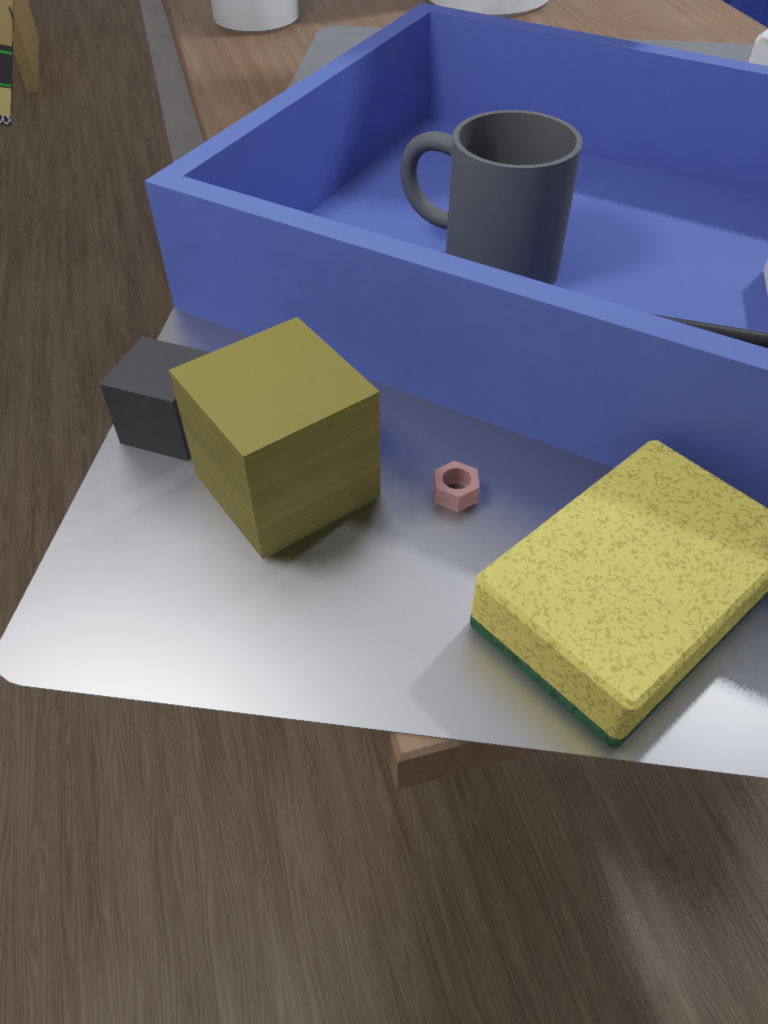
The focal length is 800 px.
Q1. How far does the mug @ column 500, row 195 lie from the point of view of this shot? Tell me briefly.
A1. Close to 41.3 cm.

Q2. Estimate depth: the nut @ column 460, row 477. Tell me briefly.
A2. 36.4 cm from the camera.

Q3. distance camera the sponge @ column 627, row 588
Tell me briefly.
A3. That's 29.1 cm.

